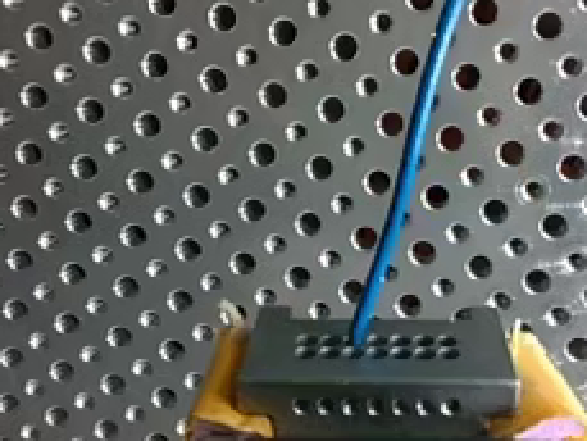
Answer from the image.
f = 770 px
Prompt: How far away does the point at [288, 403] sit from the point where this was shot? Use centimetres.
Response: 11.4 centimeters

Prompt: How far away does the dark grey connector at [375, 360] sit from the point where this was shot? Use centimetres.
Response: 11.4 centimeters

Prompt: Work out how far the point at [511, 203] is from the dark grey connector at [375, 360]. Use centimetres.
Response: 15.1 centimeters

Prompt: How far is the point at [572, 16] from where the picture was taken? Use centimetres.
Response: 23.1 centimeters

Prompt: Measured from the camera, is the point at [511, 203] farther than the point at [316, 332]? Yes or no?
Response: yes

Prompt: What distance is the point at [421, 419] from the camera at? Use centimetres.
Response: 11.2 centimeters

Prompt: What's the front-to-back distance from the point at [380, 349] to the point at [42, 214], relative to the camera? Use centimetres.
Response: 16.9 centimeters

